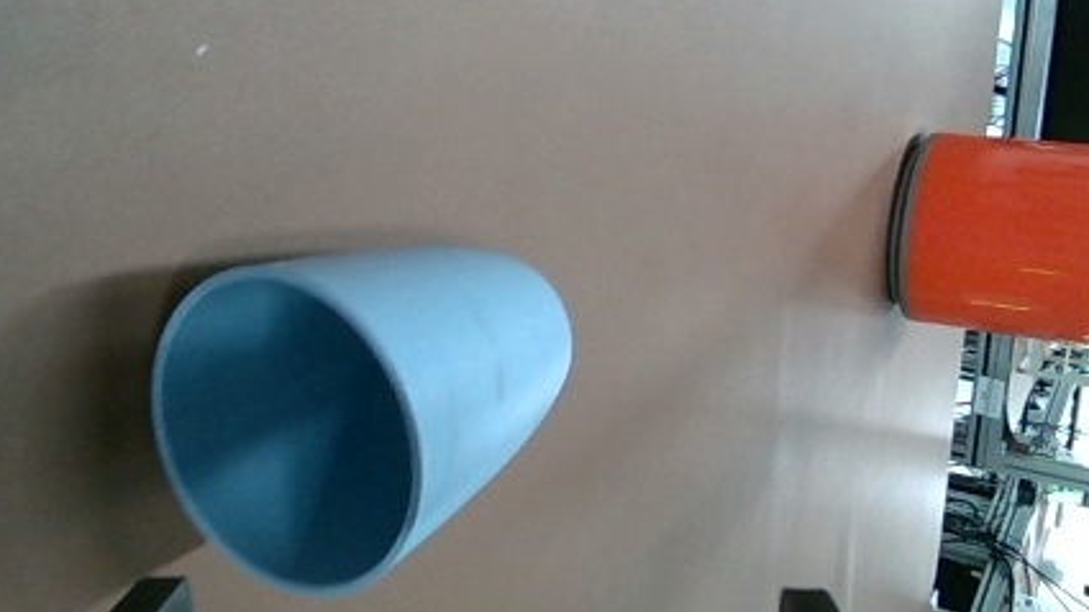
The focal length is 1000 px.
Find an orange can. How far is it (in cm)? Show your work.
Location: (1015, 236)
Endpoints: (1011, 334), (1037, 141)
Size in the image = √((1037 − 1011)² + (334 − 141)²) = 195 px
True size ≈ 16.6 cm
Depth = focal length × true size ÷ size in the image = 1000 × 16.6 ÷ 195 = 85.1 cm
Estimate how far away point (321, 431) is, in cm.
27.8
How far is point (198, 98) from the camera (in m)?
0.240
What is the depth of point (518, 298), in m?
0.277
